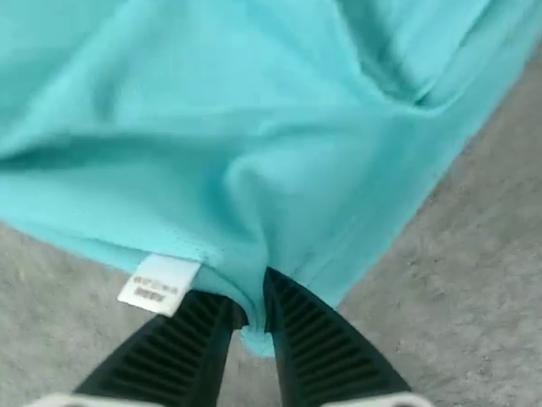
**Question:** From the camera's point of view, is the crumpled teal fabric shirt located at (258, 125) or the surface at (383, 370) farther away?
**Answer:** The crumpled teal fabric shirt located at (258, 125).

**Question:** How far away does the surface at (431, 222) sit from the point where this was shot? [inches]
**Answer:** Roughly 6.6 in.

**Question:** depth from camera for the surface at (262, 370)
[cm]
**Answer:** Roughly 20.7 cm.

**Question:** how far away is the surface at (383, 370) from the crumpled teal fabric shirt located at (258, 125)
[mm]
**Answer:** Roughly 93 mm.

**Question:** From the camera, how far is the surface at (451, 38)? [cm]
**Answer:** Roughly 13.5 cm.

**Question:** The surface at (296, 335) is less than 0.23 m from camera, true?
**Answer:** Yes.

